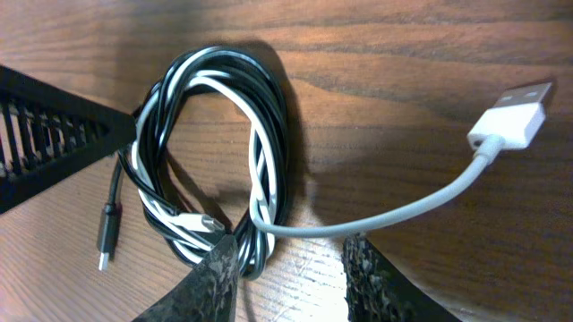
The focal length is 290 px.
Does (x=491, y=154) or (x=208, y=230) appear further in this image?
(x=208, y=230)

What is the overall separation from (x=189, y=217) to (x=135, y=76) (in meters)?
0.114

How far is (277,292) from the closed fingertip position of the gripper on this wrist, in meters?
0.045

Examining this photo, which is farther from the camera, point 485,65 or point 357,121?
point 357,121

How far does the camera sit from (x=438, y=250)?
0.330ft

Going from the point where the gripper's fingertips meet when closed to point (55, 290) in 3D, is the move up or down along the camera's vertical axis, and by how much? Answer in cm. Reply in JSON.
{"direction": "down", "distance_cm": 7.5}

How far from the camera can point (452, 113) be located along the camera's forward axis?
101 mm

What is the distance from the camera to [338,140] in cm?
12.2

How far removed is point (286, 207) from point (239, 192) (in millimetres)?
29

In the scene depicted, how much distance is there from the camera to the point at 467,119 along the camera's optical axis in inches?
3.88

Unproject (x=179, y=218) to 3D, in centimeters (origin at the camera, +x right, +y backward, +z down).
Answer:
(-5.5, -15.3, 3.1)

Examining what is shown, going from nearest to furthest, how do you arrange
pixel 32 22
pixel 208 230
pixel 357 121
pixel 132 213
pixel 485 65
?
pixel 485 65, pixel 357 121, pixel 208 230, pixel 132 213, pixel 32 22

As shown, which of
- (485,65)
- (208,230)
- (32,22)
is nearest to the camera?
(485,65)

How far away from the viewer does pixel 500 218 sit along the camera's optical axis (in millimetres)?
92

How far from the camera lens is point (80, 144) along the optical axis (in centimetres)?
13.7

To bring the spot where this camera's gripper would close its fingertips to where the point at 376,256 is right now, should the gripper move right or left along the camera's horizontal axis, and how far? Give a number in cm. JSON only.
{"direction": "right", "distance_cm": 2.5}

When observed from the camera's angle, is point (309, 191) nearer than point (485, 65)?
No

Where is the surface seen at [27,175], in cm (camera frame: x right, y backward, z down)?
(-10.8, -12.1, 0.7)

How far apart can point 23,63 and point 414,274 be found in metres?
0.409

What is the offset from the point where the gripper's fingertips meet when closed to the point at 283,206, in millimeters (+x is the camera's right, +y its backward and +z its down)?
(0, -33, -15)

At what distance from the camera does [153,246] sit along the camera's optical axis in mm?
179

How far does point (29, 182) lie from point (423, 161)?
159 mm

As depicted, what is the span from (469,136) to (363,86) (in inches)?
1.69

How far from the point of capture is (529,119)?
78 mm

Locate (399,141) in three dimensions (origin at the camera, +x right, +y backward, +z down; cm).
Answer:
(4.4, -10.9, -0.7)

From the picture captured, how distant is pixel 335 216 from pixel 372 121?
0.136ft

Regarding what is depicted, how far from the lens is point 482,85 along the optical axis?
9.7 centimetres
